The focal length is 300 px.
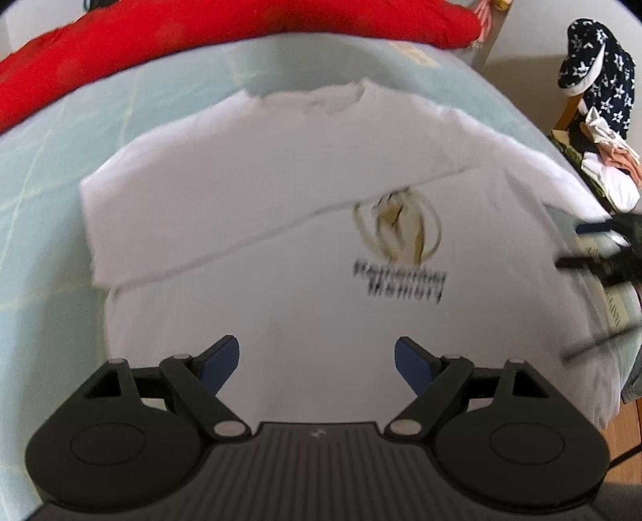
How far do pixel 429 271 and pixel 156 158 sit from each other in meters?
0.271

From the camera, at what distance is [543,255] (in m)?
0.263

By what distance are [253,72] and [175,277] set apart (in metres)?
0.339

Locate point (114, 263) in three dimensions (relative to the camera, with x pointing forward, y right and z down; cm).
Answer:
(18.9, -15.2, -0.6)

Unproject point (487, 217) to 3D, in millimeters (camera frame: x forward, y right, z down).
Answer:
(268, 173, -55)

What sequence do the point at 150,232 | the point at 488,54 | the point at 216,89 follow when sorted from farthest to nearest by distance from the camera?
the point at 488,54, the point at 216,89, the point at 150,232

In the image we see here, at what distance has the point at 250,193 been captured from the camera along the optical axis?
9.35 inches

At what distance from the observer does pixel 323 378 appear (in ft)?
0.584

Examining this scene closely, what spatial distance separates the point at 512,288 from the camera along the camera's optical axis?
232 mm

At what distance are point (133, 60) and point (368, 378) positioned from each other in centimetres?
59.9

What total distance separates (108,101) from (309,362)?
45.9cm

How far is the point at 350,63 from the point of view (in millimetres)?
415

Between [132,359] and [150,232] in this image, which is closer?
[132,359]

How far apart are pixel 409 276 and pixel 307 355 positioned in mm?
97

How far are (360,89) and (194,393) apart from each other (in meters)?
0.396

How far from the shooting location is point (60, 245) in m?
0.198

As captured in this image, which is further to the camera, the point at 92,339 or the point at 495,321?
the point at 495,321

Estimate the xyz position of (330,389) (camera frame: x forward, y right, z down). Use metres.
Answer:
(0.175, 0.008, 0.073)

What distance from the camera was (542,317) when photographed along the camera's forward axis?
224mm

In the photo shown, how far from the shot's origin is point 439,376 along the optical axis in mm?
85

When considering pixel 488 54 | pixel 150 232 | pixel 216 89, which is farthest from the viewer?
pixel 488 54

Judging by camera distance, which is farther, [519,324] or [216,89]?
[216,89]

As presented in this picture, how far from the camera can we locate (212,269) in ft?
0.662
